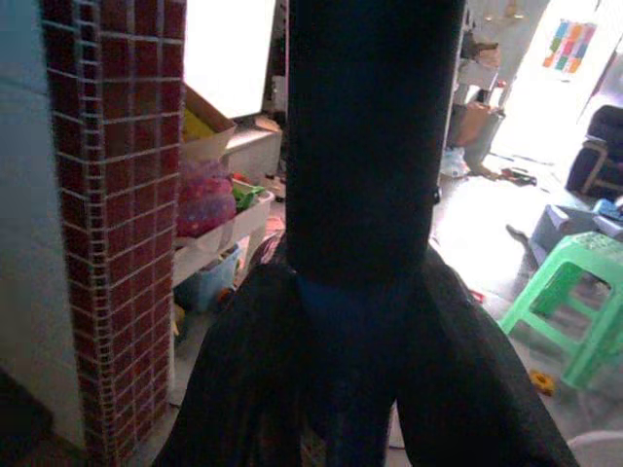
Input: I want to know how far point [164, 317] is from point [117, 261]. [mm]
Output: around 225 millimeters
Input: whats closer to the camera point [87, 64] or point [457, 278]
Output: point [457, 278]
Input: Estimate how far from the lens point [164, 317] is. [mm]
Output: around 780 millimeters
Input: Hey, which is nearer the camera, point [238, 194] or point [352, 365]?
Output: point [352, 365]
